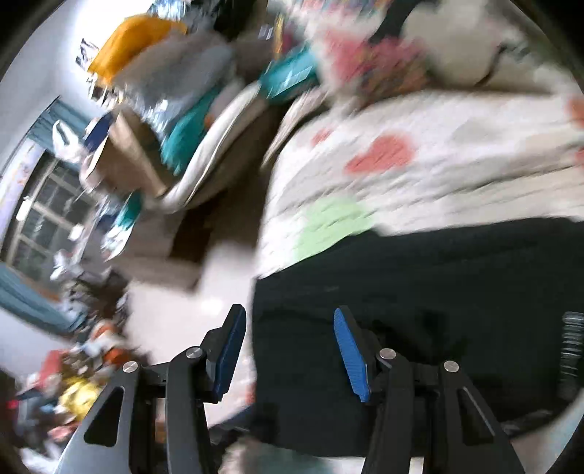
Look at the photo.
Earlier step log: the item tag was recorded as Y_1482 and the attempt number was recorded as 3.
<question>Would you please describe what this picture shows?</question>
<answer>A black two-fingered gripper is positioned over a dark garment lying on a bed with a patterned cover, while various items are piled beside a pale floor on the left.</answer>
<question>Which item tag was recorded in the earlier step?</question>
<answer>Y_1482</answer>
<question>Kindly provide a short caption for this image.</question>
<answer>Robot gripper above dark clothing on a bed</answer>
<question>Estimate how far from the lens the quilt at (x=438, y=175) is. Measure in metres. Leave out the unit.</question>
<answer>0.173</answer>
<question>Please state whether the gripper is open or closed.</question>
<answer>The gripper is open, with a gap between its two fingers.</answer>
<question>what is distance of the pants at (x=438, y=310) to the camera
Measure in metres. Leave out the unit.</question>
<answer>0.128</answer>
